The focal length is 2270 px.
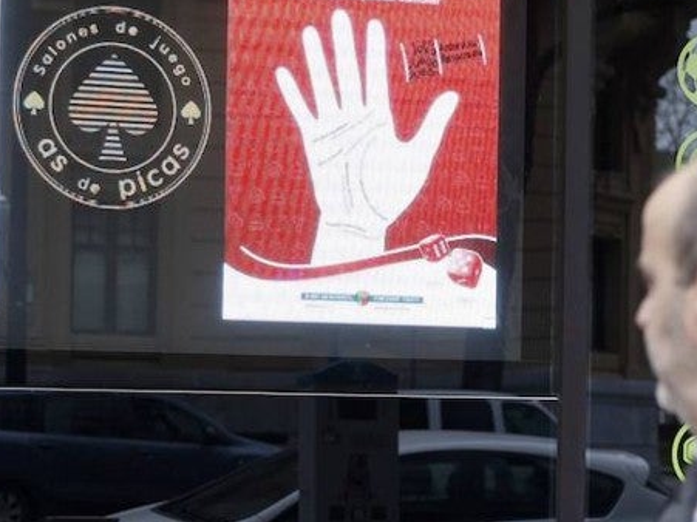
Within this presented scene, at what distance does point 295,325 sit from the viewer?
19.4 ft

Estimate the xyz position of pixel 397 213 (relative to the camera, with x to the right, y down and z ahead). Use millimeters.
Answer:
(132, -125, 6061)

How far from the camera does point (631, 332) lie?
20.1ft

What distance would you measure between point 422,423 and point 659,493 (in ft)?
2.32

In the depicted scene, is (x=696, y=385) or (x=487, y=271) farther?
(x=487, y=271)

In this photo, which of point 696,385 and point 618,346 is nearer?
point 696,385

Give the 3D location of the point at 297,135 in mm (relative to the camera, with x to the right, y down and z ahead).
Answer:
(-132, -330, 6003)

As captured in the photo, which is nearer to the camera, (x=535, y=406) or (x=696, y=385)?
(x=696, y=385)

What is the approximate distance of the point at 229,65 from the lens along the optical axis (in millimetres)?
5957

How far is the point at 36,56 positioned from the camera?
5831mm

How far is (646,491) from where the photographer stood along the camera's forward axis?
6.12 m

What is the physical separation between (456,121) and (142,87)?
0.85 metres

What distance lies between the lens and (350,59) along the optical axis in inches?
238

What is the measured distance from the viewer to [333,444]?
19.3 ft

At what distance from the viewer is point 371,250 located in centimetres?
603

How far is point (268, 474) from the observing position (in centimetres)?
581

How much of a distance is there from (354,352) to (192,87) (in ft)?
2.64

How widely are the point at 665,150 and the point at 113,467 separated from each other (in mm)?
1743

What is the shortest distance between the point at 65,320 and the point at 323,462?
749 mm

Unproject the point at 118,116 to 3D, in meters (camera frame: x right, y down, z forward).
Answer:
(-0.58, -0.37, 5.87)

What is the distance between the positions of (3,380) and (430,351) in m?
1.10
